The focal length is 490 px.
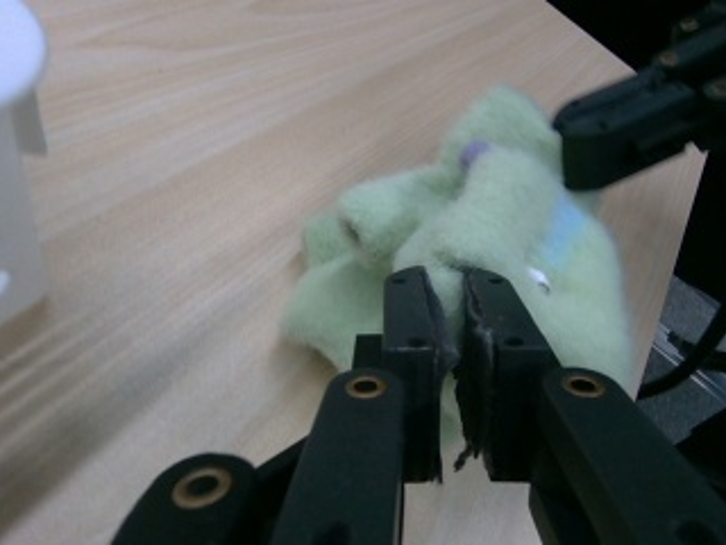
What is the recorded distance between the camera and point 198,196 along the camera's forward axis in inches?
7.07

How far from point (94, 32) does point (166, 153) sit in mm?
67

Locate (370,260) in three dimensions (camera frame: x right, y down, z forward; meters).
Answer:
(0.003, -0.004, 0.157)

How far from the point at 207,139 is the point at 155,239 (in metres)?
0.05

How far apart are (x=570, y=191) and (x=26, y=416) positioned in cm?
16.3

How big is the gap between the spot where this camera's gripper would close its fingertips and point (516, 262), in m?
0.02

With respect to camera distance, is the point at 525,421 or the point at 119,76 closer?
the point at 525,421

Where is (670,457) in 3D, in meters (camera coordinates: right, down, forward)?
(0.034, 0.021, 0.052)

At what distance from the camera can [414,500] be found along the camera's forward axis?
0.14 metres

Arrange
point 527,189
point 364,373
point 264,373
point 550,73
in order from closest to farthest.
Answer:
point 364,373, point 527,189, point 264,373, point 550,73

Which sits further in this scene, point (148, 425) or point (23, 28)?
point (148, 425)

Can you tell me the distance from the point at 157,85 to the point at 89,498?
0.499ft

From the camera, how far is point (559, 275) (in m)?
0.12

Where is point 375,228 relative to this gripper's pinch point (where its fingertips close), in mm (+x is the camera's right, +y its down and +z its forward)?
(-15, -20, 29)

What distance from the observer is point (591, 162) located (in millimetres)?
143

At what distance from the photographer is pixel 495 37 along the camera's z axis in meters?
0.34

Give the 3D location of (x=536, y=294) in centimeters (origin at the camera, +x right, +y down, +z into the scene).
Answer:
(4.0, 0.5, 11.1)

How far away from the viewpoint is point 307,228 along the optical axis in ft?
0.59

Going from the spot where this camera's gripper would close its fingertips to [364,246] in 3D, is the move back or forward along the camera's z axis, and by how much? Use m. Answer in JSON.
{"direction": "forward", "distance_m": 0.041}

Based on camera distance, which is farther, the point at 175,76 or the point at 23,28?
the point at 175,76

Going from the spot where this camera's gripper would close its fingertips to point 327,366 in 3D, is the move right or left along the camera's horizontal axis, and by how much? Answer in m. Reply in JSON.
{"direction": "left", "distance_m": 0.030}

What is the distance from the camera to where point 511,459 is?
2.97 inches

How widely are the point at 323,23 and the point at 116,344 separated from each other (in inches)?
8.04

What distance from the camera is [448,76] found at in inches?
11.23

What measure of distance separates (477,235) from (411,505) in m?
0.09

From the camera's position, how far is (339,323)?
0.15 m

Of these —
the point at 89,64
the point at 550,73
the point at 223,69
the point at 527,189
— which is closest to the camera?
the point at 527,189
